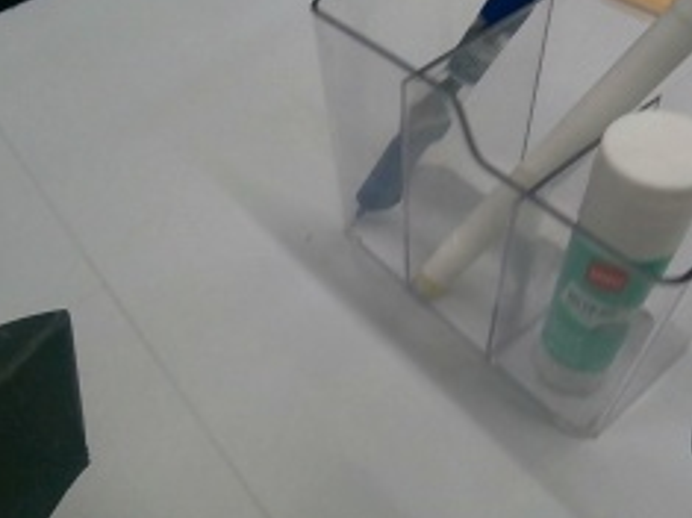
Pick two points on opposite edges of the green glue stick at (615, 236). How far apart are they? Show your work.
Actual span ≈ 8.3 cm
Edge pixels: (539, 373), (682, 116)
Span in pixels = √((682 − 539)² + (373 − 116)²) = 294 px
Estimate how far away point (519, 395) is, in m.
0.218
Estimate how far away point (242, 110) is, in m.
0.323
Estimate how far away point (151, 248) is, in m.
0.274
